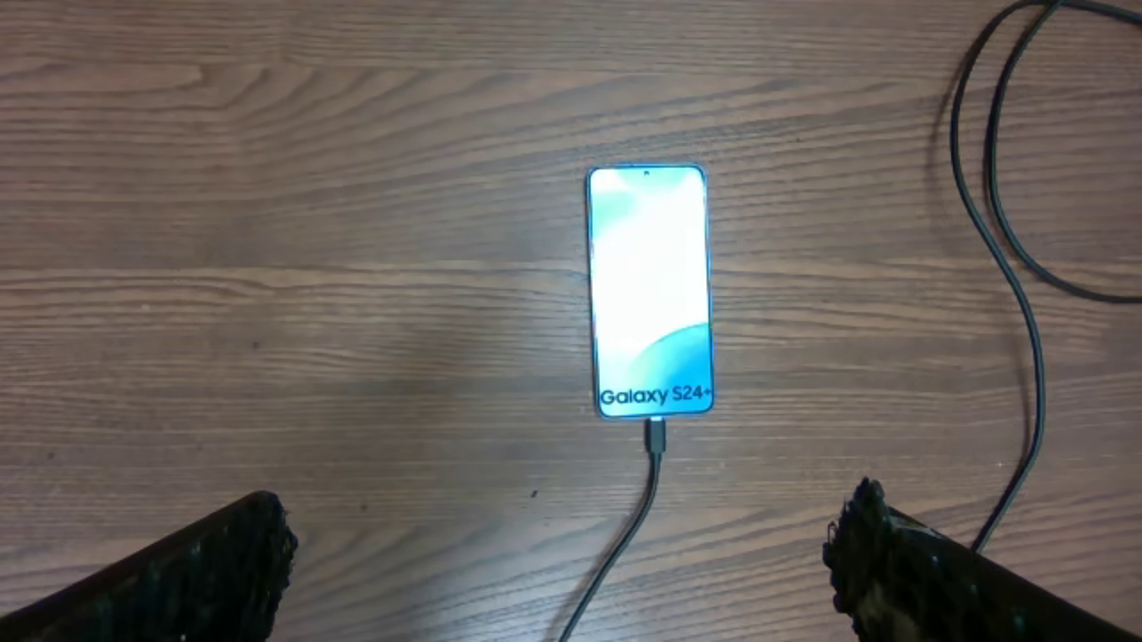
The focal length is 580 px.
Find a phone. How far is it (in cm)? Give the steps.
Location: (648, 220)
Edges: (645, 166), (655, 413)
Apparent size = √((655 − 645)² + (413 − 166)²) = 247 px
Physical size ≈ 15.5 cm
Distance = focal length × physical size / apparent size = 580 × 15.5 / 247 = 36.4 cm
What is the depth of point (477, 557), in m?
0.36
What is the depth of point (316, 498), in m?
0.35
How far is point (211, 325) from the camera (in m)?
0.35
